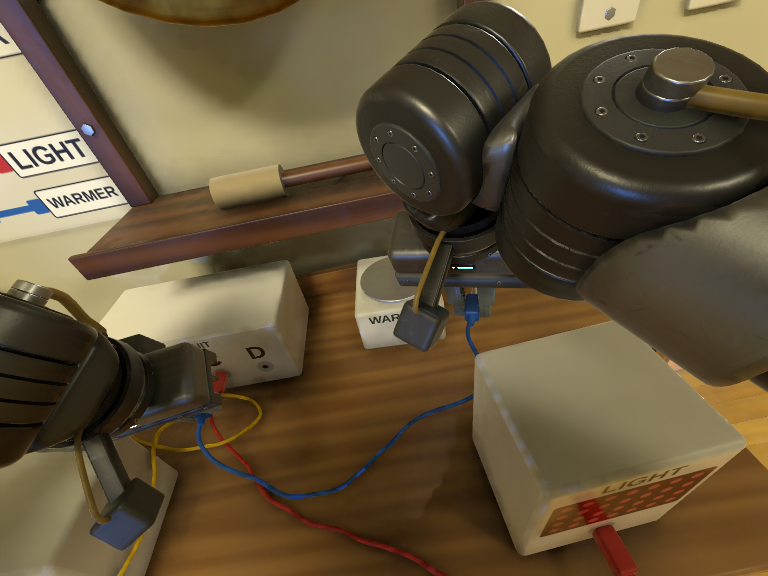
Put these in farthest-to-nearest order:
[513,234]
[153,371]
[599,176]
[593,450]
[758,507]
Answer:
[758,507] → [153,371] → [593,450] → [513,234] → [599,176]

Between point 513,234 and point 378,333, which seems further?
point 378,333

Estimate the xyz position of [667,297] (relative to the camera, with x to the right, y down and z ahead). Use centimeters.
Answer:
(8.8, 0.3, 10.3)

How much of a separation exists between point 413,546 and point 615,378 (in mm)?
231

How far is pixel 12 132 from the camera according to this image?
0.410 meters

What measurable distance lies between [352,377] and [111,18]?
1.621ft

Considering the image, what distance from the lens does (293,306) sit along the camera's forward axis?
486mm

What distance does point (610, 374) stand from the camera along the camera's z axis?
0.792ft

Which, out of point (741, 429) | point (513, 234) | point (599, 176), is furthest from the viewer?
point (741, 429)

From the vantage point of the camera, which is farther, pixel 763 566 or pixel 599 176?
pixel 763 566

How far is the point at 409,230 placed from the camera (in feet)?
0.832

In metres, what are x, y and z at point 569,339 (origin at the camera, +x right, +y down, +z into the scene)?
(0.150, 0.042, 0.269)

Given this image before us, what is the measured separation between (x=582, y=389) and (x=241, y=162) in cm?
48.3

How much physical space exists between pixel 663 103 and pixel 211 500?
1.555 feet

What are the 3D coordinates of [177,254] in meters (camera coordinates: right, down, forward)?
(-0.225, -0.036, 0.362)

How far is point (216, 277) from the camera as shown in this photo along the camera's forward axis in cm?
49.6

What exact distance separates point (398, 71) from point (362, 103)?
0.020 metres

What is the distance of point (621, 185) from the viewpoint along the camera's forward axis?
0.095m

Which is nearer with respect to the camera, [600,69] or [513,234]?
[600,69]

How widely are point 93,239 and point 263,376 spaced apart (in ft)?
1.136

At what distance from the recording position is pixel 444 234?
0.198 meters

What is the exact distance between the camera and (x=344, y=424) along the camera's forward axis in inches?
15.96

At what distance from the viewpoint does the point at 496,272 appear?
0.790 feet
